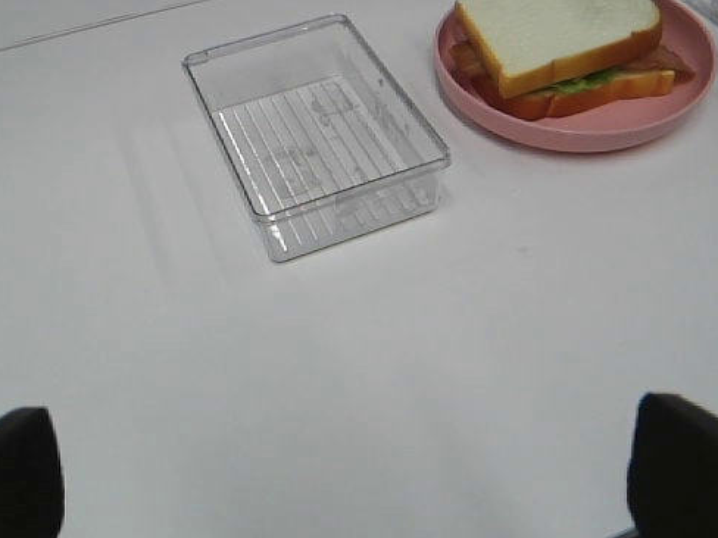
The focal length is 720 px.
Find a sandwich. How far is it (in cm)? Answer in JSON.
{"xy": [558, 46], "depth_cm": 52.3}
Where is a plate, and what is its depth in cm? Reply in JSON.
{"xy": [620, 124], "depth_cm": 53.6}
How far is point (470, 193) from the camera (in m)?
0.506
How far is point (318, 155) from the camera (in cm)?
54.0
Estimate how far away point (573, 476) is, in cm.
36.9
